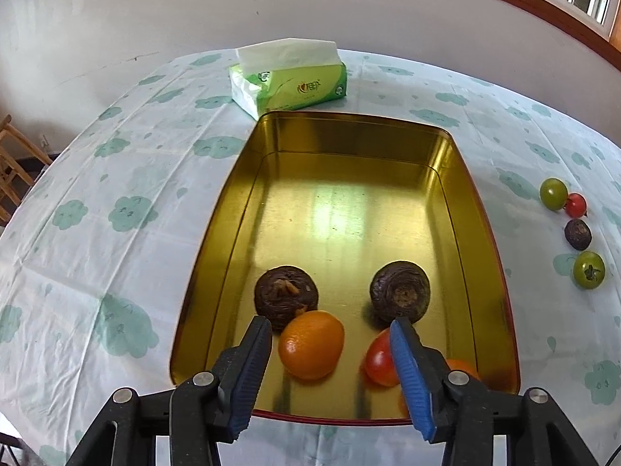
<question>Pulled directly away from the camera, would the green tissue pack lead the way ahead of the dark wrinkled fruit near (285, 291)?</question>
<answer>yes</answer>
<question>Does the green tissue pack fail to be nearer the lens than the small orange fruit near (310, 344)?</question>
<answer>yes</answer>
